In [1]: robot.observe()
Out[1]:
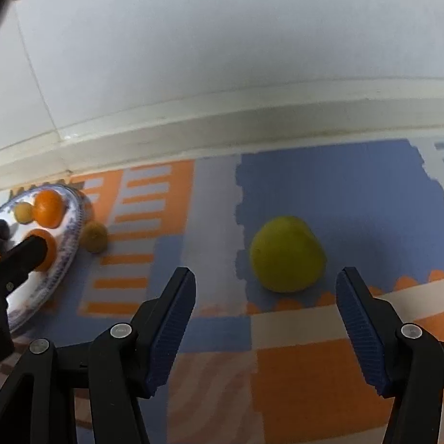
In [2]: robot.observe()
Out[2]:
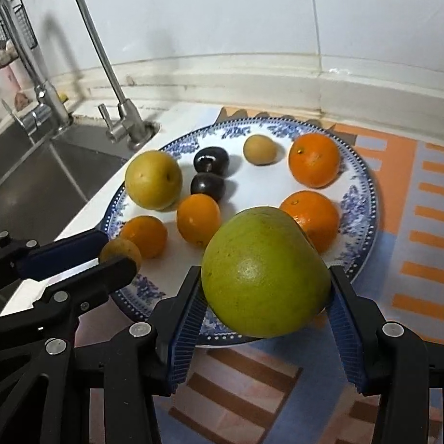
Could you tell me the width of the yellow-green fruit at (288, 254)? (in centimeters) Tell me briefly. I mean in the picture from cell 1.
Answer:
Maybe 4.6 cm.
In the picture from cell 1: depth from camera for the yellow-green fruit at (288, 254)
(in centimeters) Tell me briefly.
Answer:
17.3 cm, roughly.
